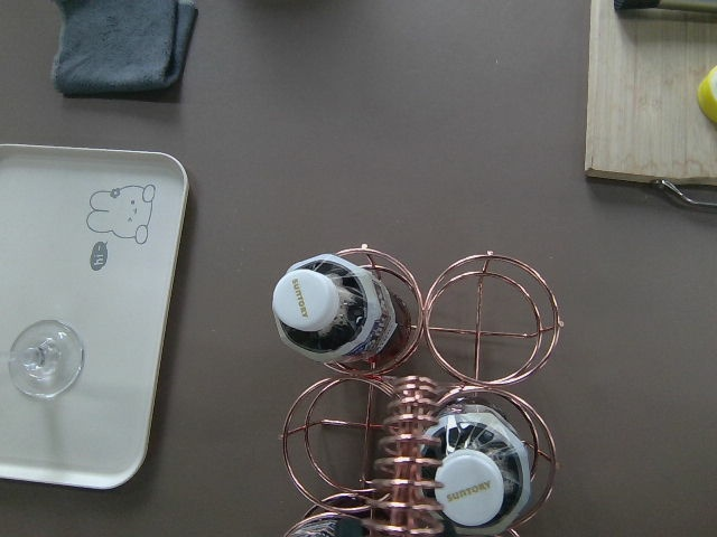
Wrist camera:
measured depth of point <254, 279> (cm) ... 48.2
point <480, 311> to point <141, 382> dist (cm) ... 30.9
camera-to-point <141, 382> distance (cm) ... 46.6
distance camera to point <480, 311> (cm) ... 46.5
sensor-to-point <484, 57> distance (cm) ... 51.7
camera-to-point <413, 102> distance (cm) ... 51.1
